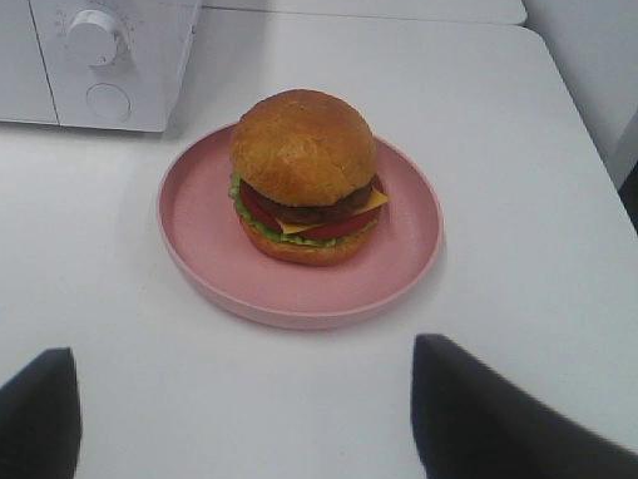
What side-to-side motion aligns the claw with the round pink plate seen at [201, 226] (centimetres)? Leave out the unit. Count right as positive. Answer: -2.0
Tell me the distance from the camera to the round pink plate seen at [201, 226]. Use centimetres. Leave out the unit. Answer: 47.3
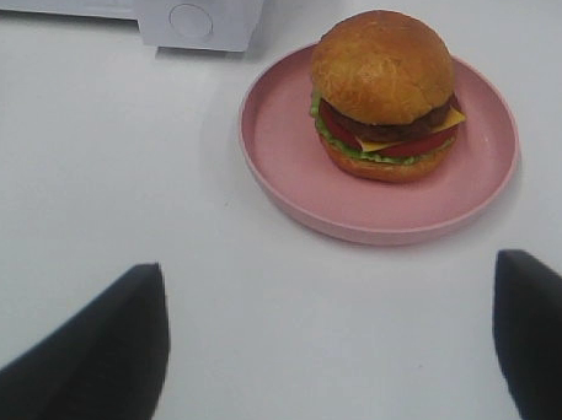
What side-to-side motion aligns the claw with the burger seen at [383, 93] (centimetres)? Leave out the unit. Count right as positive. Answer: 4.6
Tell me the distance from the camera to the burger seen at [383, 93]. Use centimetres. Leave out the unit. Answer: 40.3
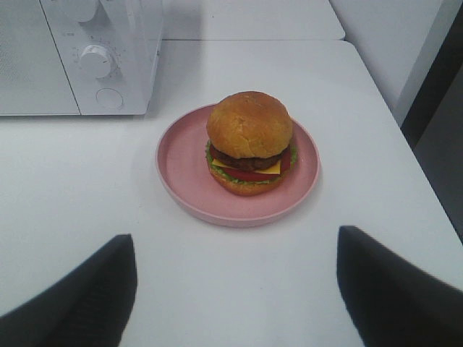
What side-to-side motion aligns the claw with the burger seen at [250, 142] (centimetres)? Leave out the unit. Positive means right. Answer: 2.6
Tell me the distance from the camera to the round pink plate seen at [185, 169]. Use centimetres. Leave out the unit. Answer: 46.1
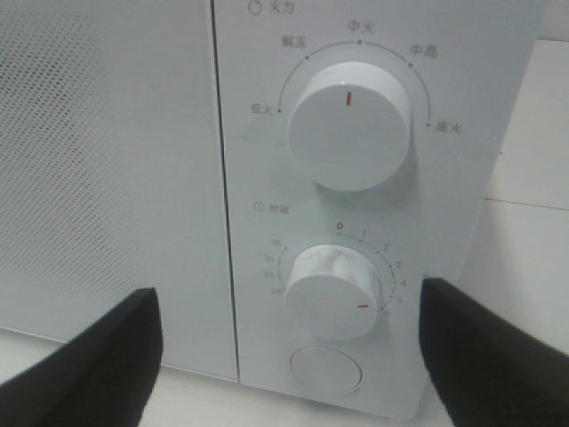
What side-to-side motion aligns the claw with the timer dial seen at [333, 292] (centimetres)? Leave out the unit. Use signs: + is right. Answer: 1.9
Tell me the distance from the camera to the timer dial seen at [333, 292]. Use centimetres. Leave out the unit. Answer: 16.6
